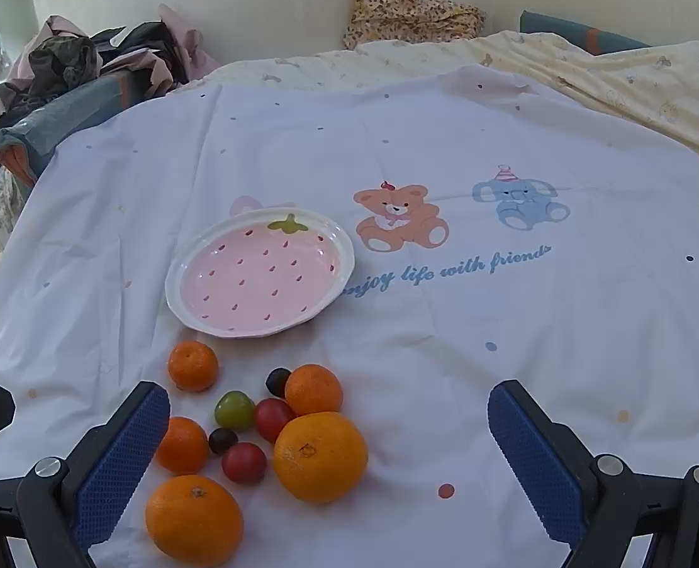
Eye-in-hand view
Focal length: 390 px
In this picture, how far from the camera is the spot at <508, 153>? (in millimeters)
Roughly 547 mm
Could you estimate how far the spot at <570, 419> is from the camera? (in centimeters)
Roughly 24.9 cm
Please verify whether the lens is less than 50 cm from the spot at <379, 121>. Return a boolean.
False
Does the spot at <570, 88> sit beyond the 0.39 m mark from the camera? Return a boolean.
True
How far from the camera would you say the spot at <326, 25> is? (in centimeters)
Roughly 138.4 cm
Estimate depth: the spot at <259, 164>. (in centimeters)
Roughly 57.6 cm
